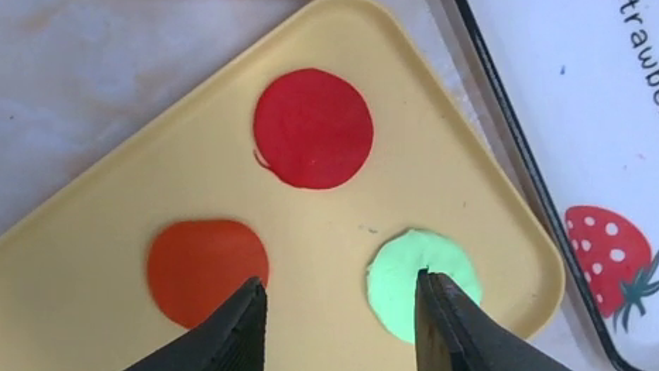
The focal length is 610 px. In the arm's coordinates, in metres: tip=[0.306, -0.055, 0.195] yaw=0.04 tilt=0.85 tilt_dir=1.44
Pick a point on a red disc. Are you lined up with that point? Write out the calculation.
Red disc: pixel (311, 107)
Spot straight below the gripper: (285, 235)
Offset right in the picture: about 0.014 m
Offset up in the picture: about 0.067 m
Picture right, in the arm's axes = (cos(yaw), sin(yaw)) = (cos(0.04), sin(0.04)) = (0.999, 0.040)
Picture up, in the arm's axes = (-sin(yaw), cos(yaw)) = (-0.040, 0.999)
Move = offset right * picture right + offset up * picture up = 0.014 * (0.999, 0.040) + 0.067 * (-0.040, 0.999) = (0.011, 0.067) m
Target = tip + move = (0.306, -0.055) + (0.011, 0.067) = (0.317, 0.012) m
Distance to move = sqrt(0.011^2 + 0.067^2) = 0.068 m
Lined up (within 0.02 m)? 0.068 >= 0.02, so no
